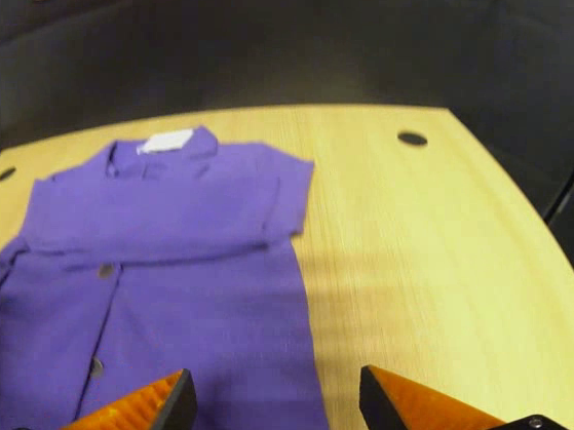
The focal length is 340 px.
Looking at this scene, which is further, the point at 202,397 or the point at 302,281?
the point at 302,281

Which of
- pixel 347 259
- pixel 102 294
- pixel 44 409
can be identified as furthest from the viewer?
pixel 347 259

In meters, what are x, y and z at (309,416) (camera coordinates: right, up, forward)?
(0.019, -0.162, 0.195)

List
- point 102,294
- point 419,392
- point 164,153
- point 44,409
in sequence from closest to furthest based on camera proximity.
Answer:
1. point 419,392
2. point 44,409
3. point 102,294
4. point 164,153

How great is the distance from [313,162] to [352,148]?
9.1 cm

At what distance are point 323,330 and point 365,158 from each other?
31.9 cm

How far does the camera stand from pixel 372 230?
359mm

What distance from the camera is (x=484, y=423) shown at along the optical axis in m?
0.08

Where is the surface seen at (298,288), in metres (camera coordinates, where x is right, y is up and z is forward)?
(0.010, -0.074, 0.285)

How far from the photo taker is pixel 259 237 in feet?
1.07

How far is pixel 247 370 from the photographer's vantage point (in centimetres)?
22.3

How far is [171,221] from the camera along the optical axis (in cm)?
35.1

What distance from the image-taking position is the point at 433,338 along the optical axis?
0.816 feet

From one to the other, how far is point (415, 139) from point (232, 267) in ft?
1.38

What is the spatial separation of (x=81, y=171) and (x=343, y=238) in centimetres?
42.5

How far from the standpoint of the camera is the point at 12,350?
0.689 ft

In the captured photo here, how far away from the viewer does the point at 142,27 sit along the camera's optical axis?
0.42 meters

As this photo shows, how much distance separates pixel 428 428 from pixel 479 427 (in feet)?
0.06

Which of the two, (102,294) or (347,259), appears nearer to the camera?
(102,294)

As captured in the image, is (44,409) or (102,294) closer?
(44,409)

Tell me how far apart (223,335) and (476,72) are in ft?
2.21

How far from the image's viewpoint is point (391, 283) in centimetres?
29.8

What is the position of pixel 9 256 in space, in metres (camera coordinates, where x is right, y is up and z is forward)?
(-0.348, -0.051, 0.304)
